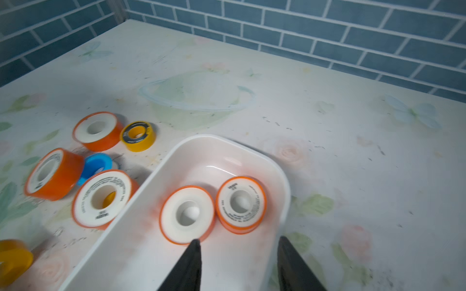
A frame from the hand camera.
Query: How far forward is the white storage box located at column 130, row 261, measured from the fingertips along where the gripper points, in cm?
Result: It's 6.3 cm.
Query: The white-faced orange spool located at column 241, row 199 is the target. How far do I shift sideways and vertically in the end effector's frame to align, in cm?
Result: In the gripper frame, pointing the fingers straight at the white-faced orange spool located at column 241, row 199 calls for a shift of 0.8 cm to the right and 8.1 cm down.
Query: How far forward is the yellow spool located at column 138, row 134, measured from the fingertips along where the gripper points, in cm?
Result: It's 23.6 cm.
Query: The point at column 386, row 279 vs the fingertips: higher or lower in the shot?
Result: In the shot, the point at column 386, row 279 appears lower than the fingertips.
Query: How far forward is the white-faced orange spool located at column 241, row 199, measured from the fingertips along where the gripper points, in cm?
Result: It's 12.5 cm.
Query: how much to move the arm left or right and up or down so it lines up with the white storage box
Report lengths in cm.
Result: 13.4 cm to the left and 12.0 cm down to line up with the white storage box.
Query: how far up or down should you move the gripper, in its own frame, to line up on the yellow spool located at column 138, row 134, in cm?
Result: In the tool frame, the vertical correction needed to align with the yellow spool located at column 138, row 134 is 2.9 cm down.
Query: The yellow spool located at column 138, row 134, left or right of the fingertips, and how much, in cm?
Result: Looks like 19.2 cm to the left.
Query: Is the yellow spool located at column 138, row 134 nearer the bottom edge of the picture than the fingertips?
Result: No.
